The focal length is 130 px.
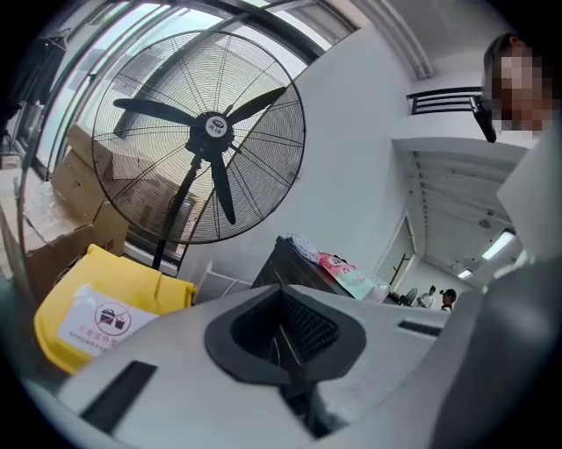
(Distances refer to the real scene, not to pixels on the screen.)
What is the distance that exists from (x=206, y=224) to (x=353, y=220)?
3.985 feet

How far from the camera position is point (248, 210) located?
0.549 m

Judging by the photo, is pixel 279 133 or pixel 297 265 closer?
pixel 297 265

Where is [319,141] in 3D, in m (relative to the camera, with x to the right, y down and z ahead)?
(0.279, -0.575, 0.837)

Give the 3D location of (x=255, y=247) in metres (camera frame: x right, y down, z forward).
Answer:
(-0.161, 0.172, 0.877)

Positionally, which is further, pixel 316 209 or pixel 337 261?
pixel 316 209

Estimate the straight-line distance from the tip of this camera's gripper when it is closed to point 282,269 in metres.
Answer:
0.398

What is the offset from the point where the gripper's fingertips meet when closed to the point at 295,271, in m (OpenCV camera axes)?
(0.045, 0.112, 0.319)

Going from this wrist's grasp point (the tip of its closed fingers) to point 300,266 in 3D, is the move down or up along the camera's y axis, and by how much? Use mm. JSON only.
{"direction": "down", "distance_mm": 91}

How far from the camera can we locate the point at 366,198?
118.1 cm

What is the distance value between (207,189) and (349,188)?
1076mm

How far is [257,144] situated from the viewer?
482 millimetres

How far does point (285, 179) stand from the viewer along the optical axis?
588mm

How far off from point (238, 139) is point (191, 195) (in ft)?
0.932

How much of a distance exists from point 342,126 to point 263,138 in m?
0.798

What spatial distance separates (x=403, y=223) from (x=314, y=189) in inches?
91.25

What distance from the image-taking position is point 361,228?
4.160 feet

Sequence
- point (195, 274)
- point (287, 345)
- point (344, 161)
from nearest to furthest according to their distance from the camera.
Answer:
point (287, 345) < point (195, 274) < point (344, 161)

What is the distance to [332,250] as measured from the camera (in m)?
1.169

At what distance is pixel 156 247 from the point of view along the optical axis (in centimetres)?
46.5

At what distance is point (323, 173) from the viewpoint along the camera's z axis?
918 mm

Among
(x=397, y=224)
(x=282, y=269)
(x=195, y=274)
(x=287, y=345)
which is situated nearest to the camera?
(x=287, y=345)

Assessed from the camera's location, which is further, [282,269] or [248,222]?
[248,222]

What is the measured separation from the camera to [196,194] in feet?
1.571

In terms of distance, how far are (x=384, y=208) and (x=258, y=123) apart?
1.664 m

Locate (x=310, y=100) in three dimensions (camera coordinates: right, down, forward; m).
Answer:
(0.214, -0.859, 0.723)

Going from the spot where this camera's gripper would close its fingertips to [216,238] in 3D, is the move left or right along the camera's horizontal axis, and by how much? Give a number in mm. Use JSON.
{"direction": "left", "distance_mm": 256}
